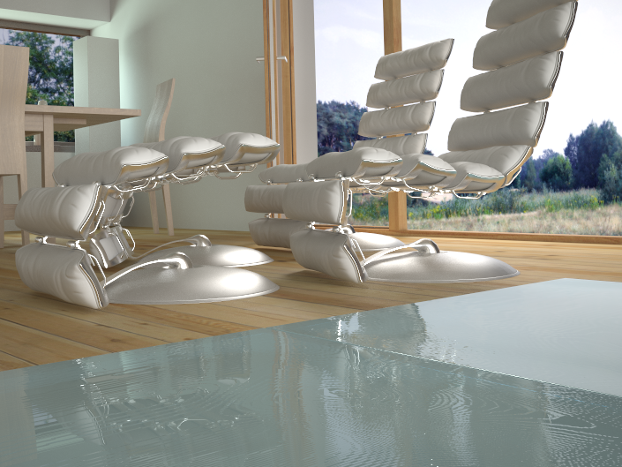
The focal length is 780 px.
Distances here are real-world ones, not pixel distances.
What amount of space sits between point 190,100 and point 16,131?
210cm

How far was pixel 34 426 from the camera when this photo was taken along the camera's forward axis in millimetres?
943

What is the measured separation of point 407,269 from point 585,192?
5.38 ft

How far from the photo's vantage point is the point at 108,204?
2.78m

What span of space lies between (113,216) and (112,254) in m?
0.19

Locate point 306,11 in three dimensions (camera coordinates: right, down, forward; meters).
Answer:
(-0.03, -1.52, 5.29)

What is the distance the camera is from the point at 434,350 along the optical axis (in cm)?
135

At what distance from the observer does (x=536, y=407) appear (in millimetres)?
998

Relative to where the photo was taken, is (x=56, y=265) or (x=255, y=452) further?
(x=56, y=265)

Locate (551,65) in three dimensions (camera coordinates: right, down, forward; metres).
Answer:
(0.71, -0.50, 2.32)

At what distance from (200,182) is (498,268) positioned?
12.0 ft

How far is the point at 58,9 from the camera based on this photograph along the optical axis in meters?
6.36

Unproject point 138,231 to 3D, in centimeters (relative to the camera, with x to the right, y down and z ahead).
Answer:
(-124, -1, 561)

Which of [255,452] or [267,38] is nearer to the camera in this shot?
[255,452]

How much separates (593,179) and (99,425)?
3095 mm

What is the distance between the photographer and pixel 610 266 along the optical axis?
262 centimetres

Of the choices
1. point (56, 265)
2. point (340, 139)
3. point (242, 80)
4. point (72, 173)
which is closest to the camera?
point (56, 265)

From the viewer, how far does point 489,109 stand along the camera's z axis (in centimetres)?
272

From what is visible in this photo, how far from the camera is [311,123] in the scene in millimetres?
5348

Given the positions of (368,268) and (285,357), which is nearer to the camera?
(285,357)

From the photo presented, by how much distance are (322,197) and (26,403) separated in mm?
1260

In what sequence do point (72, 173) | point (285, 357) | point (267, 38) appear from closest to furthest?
point (285, 357) < point (72, 173) < point (267, 38)

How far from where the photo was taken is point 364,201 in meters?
20.0
